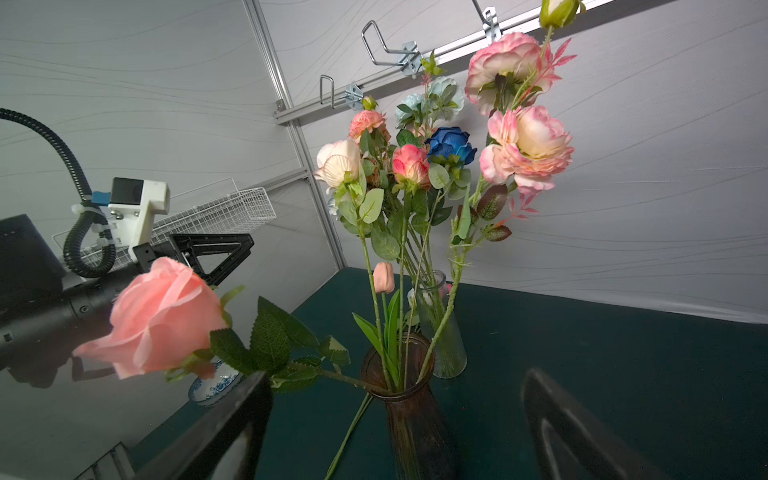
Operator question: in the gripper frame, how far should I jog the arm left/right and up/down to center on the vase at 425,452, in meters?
It's 0.043 m right and 0.321 m down.
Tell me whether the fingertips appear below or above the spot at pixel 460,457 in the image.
In the image, the fingertips are above the spot at pixel 460,457.
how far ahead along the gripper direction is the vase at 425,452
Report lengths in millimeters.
Close to 141 mm.
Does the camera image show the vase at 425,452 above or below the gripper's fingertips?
In the camera image, the vase at 425,452 is below the gripper's fingertips.
